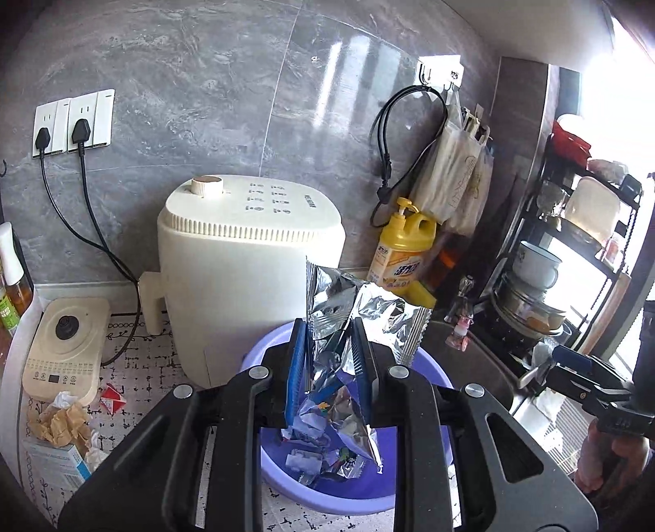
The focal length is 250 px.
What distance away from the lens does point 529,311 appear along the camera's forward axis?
0.418m

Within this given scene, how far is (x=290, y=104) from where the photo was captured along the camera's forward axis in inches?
13.60

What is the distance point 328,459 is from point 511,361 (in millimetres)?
487

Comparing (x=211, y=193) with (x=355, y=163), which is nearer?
(x=211, y=193)

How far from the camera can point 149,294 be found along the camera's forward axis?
11.25 inches

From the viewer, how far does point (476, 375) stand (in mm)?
487

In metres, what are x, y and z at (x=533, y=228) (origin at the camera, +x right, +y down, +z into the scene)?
(0.597, -0.098, 0.542)

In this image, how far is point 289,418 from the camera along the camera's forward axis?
0.216ft

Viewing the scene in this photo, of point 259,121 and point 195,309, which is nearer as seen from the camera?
point 195,309

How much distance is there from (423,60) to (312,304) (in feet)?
1.817

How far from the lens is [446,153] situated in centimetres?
45.6

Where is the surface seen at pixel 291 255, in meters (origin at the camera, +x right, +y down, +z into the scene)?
(-0.030, -0.006, 0.213)

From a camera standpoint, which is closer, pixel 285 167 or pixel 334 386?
pixel 334 386

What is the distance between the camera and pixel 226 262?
0.196 m

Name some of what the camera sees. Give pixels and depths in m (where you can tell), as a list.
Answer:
- flat cooker (65, 348)
- cream appliance (249, 266): 0.203 m
- purple bucket (348, 497)
- red scrap (112, 403)
- crumpled silver foil snack bag (360, 311)
- small box (57, 458)

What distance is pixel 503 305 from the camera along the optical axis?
0.490 m

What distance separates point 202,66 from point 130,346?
1.482 feet

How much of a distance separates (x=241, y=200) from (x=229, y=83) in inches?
8.45
